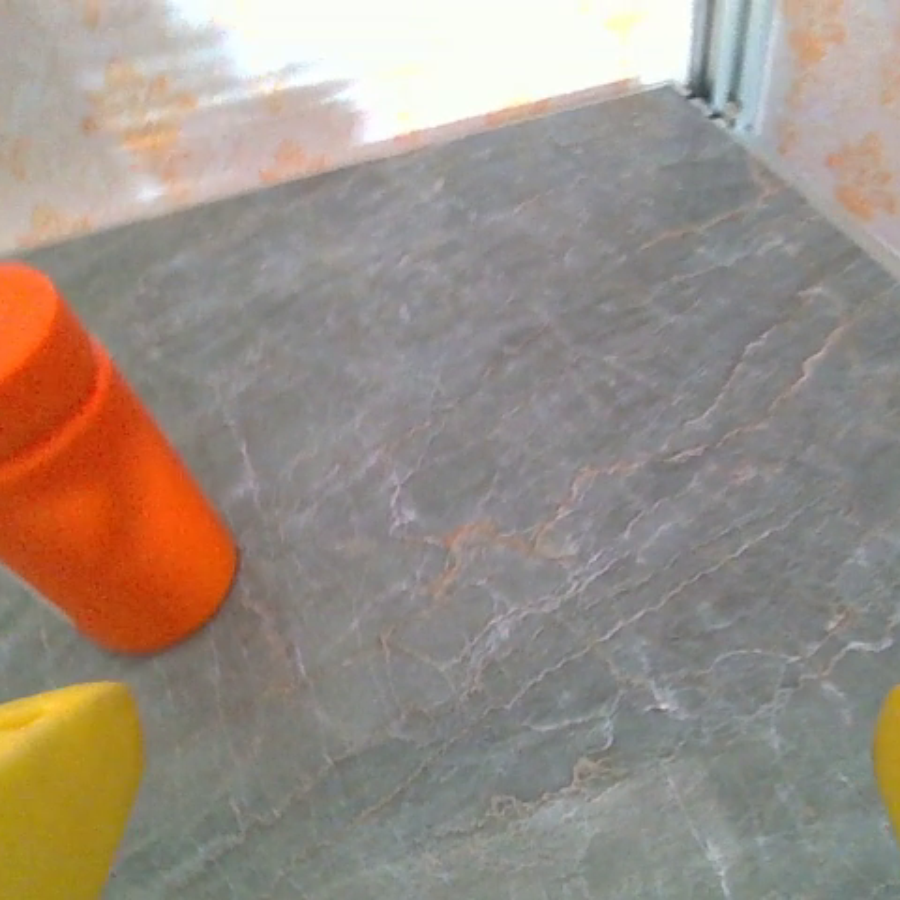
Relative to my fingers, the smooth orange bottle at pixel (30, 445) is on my left.
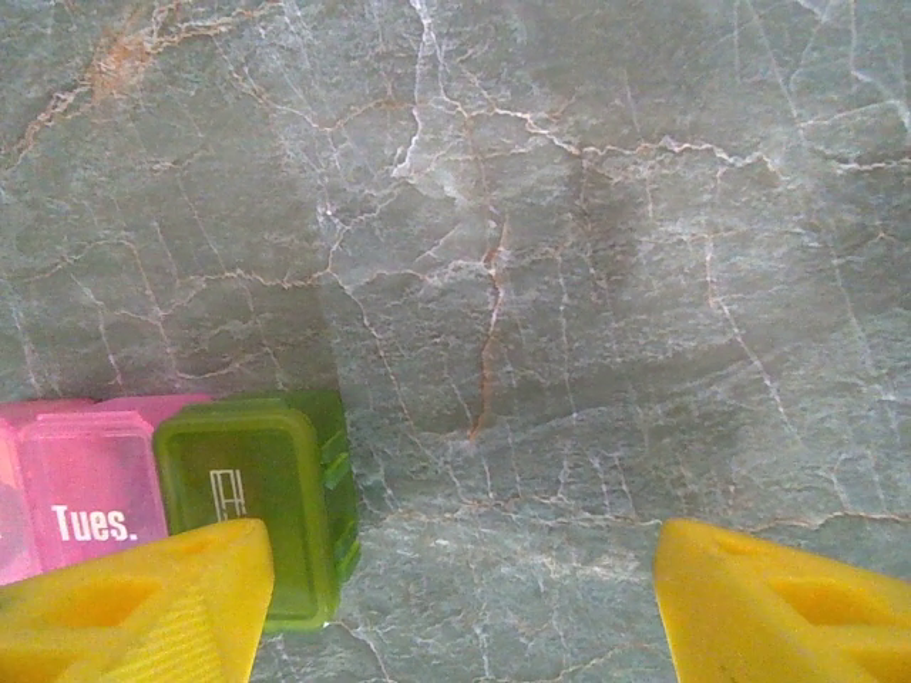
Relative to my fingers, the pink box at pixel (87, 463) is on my left.
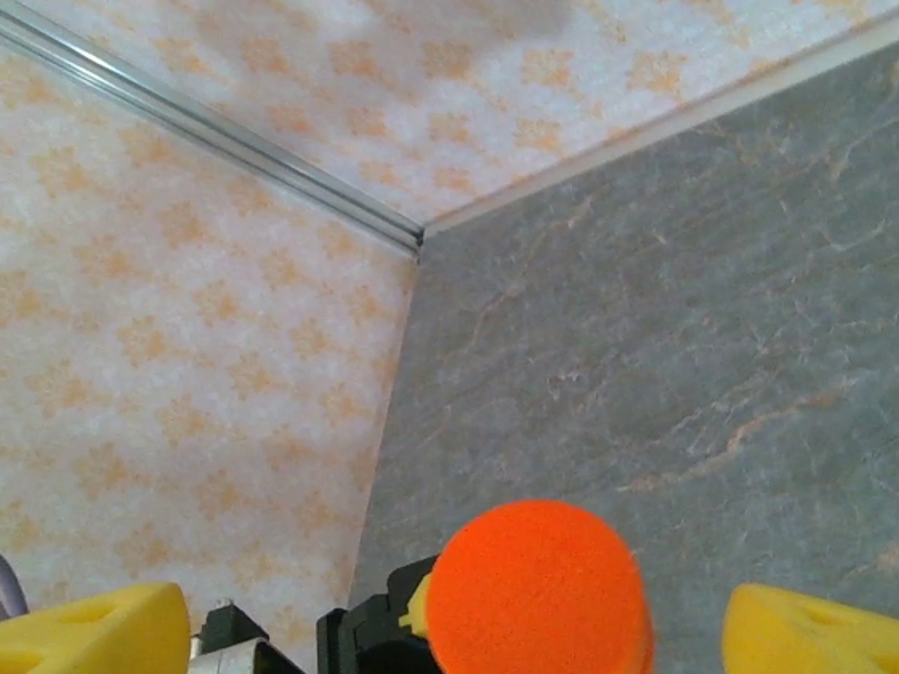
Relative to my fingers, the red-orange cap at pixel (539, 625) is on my right.
